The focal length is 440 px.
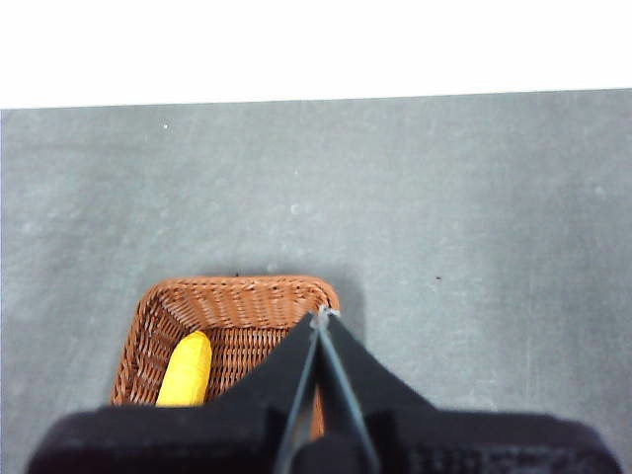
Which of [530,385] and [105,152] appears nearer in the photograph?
[530,385]

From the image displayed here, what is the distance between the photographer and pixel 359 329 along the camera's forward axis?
45.4 cm

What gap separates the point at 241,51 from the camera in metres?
0.57

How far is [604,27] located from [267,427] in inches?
24.17

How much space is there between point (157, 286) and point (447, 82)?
441 millimetres

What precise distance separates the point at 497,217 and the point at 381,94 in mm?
237

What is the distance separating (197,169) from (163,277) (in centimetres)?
15.9

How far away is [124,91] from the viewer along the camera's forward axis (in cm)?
64.8

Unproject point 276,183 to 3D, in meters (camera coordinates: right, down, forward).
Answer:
(-0.059, -0.067, 0.563)

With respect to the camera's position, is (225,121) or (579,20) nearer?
(579,20)

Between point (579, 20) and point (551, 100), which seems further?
point (551, 100)

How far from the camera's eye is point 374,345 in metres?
0.44

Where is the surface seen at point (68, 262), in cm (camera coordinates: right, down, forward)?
(-30.3, 3.2, 53.1)

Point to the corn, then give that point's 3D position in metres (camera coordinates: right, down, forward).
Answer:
(188, 371), at (-0.122, 0.122, 0.400)

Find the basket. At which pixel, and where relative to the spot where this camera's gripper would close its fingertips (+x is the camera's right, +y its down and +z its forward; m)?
(236, 297), offset (-0.085, 0.035, 0.302)

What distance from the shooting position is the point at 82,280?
515 mm

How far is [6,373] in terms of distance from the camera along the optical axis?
0.46 metres

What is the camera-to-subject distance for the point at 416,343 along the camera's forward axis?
17.38 inches

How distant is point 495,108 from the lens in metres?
0.59
